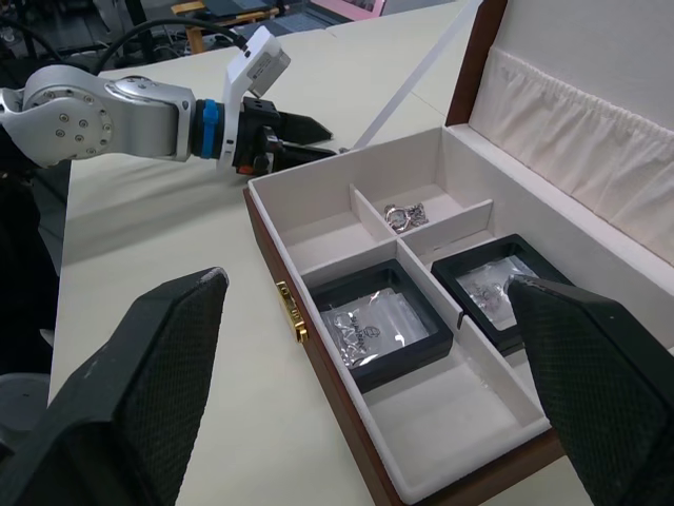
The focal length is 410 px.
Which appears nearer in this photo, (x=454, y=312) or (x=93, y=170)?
(x=454, y=312)

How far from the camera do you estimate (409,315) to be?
25.0 cm

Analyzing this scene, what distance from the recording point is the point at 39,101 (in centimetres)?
28.5

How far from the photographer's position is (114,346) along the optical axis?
64mm

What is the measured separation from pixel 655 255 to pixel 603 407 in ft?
0.651

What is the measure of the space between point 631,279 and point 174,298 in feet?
0.757

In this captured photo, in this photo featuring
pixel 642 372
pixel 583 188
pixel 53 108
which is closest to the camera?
pixel 642 372

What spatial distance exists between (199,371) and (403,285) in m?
0.193

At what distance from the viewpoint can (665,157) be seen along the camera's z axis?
20.7 cm

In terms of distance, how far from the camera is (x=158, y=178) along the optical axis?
40.3 cm

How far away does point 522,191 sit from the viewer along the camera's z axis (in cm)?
26.6

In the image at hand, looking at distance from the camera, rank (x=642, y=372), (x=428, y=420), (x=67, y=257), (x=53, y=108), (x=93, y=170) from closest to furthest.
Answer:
1. (x=642, y=372)
2. (x=428, y=420)
3. (x=53, y=108)
4. (x=67, y=257)
5. (x=93, y=170)

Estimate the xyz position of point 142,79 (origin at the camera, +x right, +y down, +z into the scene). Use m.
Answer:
(-0.158, -0.142, 0.332)

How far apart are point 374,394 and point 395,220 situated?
0.141 m

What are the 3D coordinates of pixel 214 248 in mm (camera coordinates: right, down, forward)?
(-96, -4, 326)

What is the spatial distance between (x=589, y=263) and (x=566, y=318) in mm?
186

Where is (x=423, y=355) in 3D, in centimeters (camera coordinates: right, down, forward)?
(4.9, 5.6, 22.6)

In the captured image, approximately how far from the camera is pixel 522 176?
278 millimetres

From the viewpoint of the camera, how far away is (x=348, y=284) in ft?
0.867

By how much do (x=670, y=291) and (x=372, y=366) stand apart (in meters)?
0.152

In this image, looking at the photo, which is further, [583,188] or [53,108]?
[53,108]

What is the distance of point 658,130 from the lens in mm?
208
